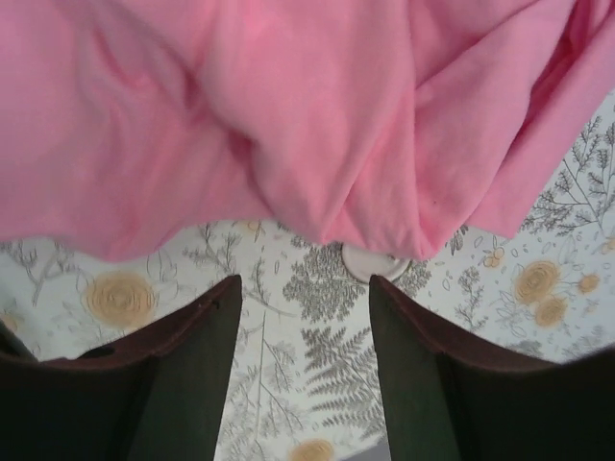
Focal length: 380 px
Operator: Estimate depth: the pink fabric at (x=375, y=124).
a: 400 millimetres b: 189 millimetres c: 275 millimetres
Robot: b
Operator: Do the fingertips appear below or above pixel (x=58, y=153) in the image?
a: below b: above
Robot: a
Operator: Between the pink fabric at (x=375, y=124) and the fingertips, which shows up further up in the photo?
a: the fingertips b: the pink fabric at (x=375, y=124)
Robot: b
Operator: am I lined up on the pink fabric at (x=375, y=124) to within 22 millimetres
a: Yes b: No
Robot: b
